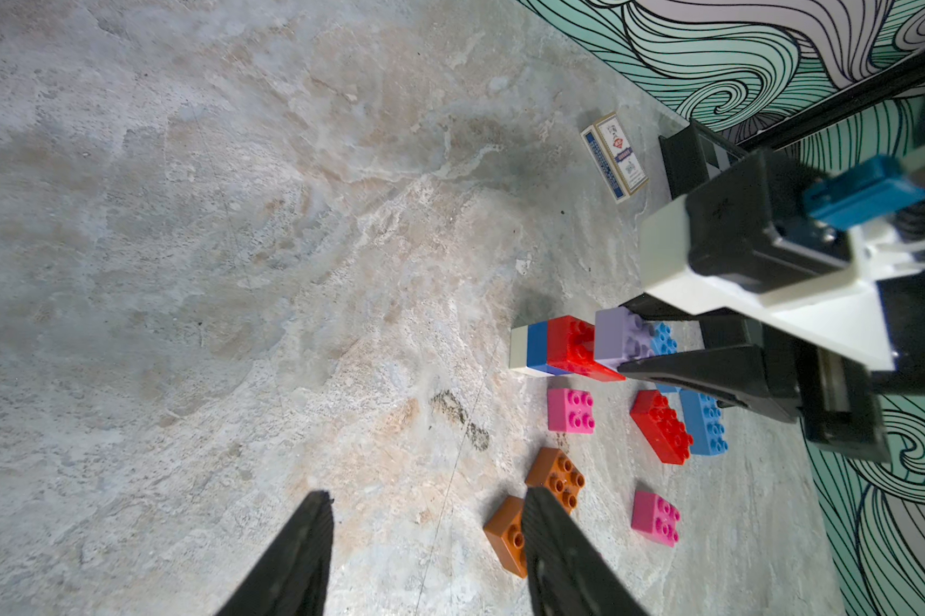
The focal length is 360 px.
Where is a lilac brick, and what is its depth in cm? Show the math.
Position in the image: (621, 336)
Opposite edges: (623, 307), (624, 362)
Size in the image = sqrt((624 - 623)**2 + (362 - 307)**2) = 55 px
Physical size ~ 3.4 cm
Depth = focal length * physical size / size in the image = 360 * 3.4 / 55 = 22.3 cm
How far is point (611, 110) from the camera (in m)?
0.474
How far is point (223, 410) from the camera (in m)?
0.193
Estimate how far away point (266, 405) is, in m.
0.203
